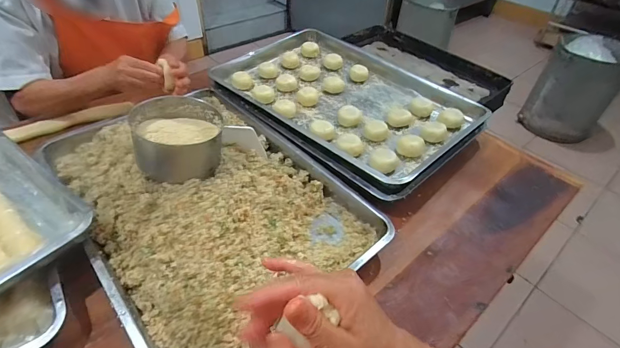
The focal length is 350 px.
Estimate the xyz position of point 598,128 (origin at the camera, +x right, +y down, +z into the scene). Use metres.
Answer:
(1.724, -0.274, 2.065)

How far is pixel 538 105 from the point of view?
85.37 inches

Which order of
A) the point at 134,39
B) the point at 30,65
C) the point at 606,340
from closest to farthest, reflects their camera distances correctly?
the point at 30,65, the point at 134,39, the point at 606,340

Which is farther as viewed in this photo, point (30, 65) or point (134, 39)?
point (134, 39)

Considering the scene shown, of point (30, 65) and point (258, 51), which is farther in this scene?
point (258, 51)

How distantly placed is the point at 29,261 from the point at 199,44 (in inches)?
88.13

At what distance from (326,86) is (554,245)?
3.932ft

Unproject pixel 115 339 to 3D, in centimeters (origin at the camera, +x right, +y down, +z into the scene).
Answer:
(-26.4, 22.5, 47.1)

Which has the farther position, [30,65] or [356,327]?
[30,65]

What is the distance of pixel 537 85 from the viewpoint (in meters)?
2.12

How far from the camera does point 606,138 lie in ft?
6.50

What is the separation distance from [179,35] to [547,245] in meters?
1.51

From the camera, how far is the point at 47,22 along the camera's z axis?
73.0cm

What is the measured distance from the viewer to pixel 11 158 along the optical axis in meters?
0.59

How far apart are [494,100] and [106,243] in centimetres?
126.6

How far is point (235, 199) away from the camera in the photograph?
545mm

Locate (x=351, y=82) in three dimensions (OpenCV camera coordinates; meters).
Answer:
(0.114, -0.251, 0.947)

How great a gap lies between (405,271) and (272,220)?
231mm

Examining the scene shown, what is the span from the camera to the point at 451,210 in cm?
67.0

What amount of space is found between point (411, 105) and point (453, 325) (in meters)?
0.52

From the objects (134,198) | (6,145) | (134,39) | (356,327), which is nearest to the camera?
(356,327)

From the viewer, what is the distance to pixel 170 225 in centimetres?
51.4

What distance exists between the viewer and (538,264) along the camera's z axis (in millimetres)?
1324
